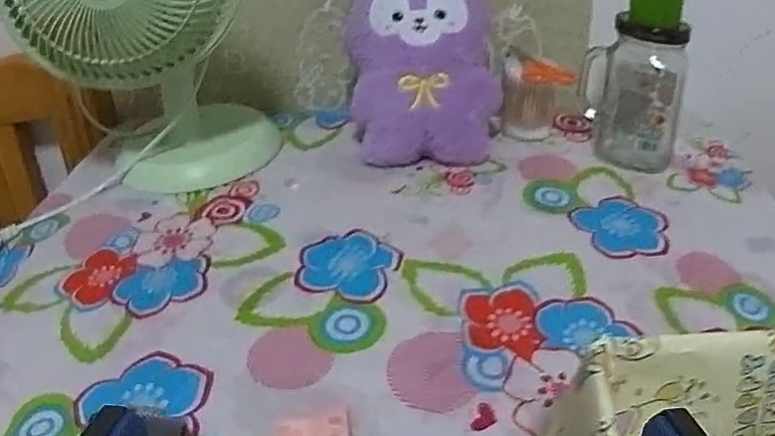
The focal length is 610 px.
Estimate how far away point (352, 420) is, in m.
0.326
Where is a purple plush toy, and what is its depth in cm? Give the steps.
Location: (417, 28)
Endpoints: (356, 64), (487, 51)
Span in pixels = √((487 - 356)² + (64 - 51)²) = 132 px
Physical span ≈ 12.5 cm
Distance from the camera = focal length · physical span / span in pixels = 610 · 12.5 / 132 = 57.8 cm
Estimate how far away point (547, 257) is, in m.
0.446
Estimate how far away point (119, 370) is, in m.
0.356
